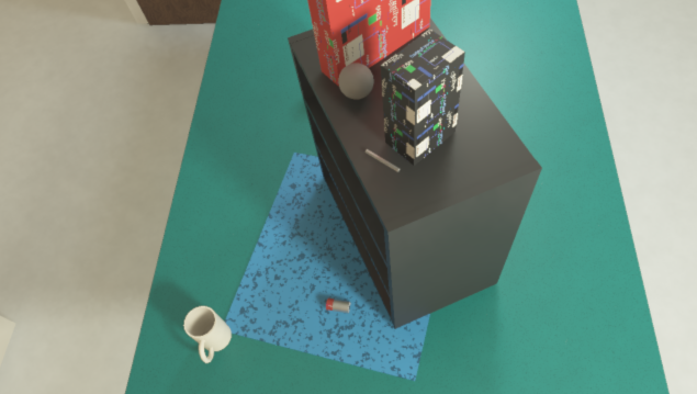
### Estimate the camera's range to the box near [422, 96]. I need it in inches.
approx. 26.7 inches

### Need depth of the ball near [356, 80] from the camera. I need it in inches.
approx. 32.8 inches

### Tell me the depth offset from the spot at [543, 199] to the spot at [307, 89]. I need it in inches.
approx. -7.6 inches

